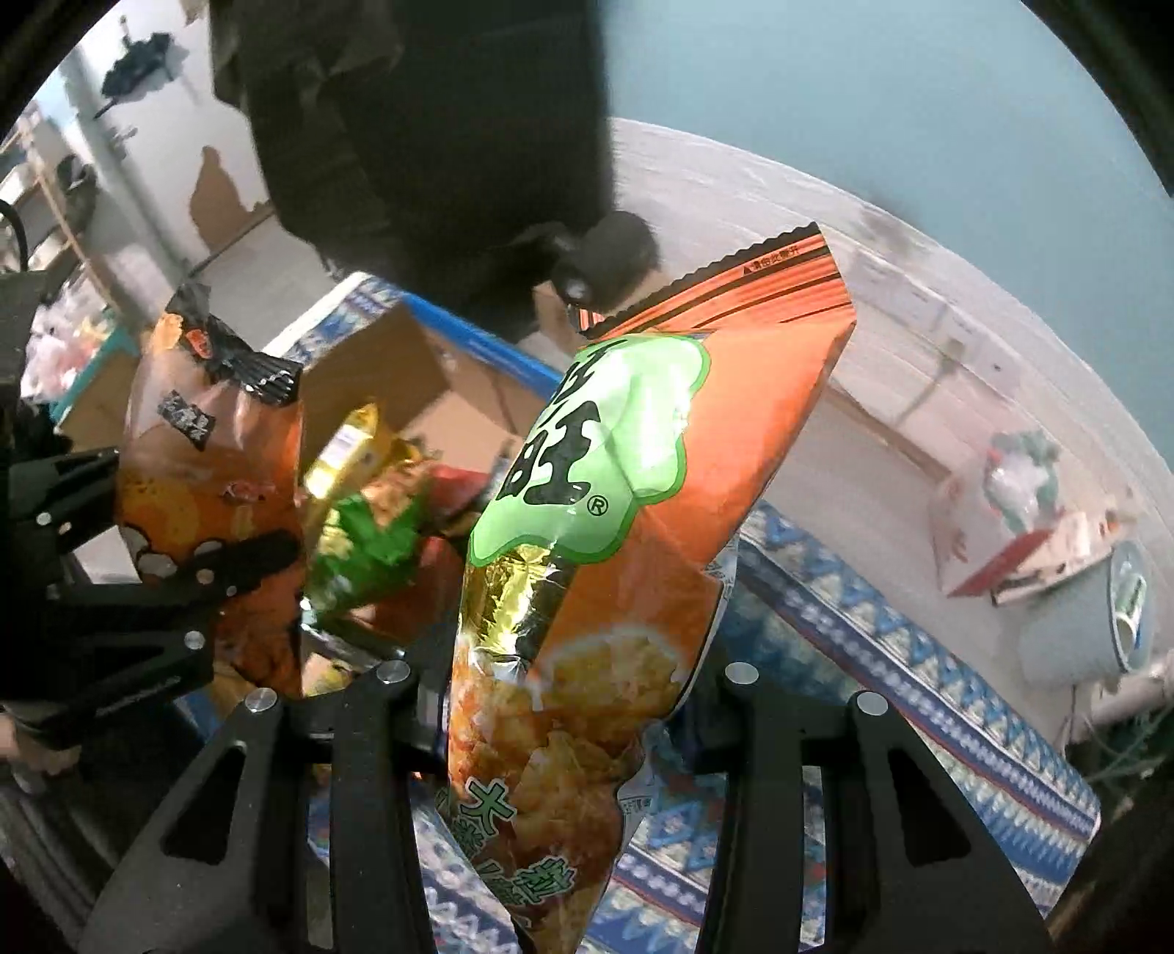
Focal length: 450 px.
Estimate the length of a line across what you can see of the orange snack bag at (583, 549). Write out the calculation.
Real span: about 4.6 cm
Edges: (485, 507), (723, 609)
Span in pixels = sqrt((723 - 485)^2 + (609 - 507)^2) = 259 px
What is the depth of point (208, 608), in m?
0.109
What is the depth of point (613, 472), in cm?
7.3
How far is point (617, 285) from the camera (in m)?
0.795
